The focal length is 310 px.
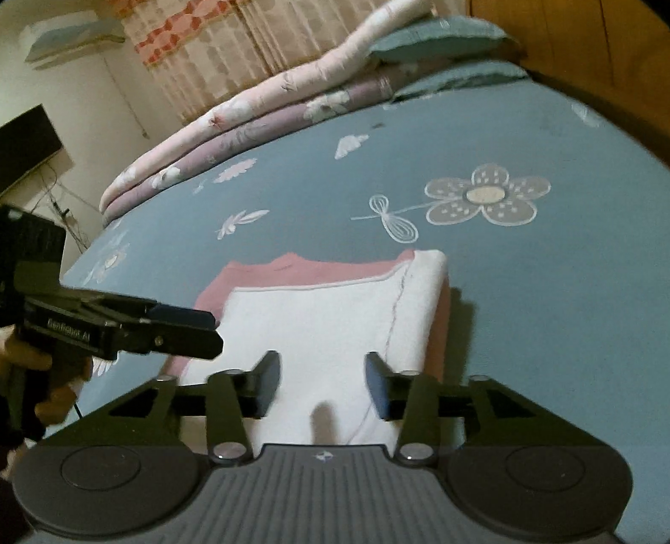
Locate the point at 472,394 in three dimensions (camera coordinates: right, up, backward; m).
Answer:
(0.040, -0.035, -0.080)

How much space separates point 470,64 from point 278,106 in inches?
26.05

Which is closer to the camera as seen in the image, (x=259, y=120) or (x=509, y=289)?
(x=509, y=289)

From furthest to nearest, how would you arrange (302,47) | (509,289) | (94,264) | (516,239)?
(302,47) > (94,264) > (516,239) > (509,289)

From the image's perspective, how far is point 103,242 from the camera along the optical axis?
1.08 metres

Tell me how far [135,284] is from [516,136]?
2.503 ft

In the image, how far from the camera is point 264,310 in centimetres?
22.9

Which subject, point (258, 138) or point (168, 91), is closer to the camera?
point (258, 138)

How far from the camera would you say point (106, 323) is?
12.6 cm

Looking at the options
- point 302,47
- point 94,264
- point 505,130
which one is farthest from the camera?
point 302,47

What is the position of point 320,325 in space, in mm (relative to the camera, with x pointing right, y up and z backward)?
(-9, -34, -197)

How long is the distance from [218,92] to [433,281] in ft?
9.79

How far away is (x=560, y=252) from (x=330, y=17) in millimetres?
2512

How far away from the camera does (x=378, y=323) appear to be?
185mm

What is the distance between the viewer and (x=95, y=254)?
979 millimetres

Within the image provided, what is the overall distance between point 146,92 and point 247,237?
3.07 meters

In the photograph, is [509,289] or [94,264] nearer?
[509,289]

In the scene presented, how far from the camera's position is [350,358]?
0.17 m

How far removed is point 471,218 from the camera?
324 millimetres

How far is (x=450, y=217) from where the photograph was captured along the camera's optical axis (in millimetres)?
341

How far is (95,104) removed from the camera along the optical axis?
1876mm

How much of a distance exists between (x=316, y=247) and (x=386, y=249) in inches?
3.77

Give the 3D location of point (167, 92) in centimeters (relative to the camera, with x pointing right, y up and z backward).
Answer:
(-162.6, 180.2, -243.0)
